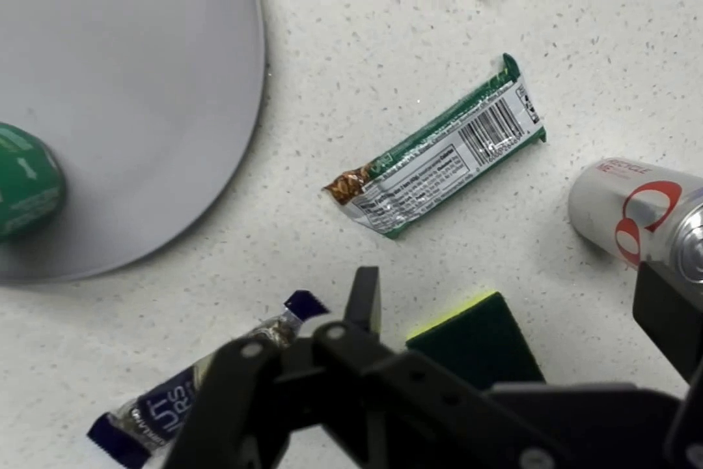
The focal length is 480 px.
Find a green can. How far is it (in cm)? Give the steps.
Pixel: (31, 180)
Endpoints: (31, 135), (31, 232)
Span in the image = 232 - 135 = 97 px
Physical span: about 5.0 cm
Depth = focal length * physical span / span in the image = 480 * 5.0 / 97 = 24.7 cm
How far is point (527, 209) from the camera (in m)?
0.312
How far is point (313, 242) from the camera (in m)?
0.297
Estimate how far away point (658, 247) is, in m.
0.217
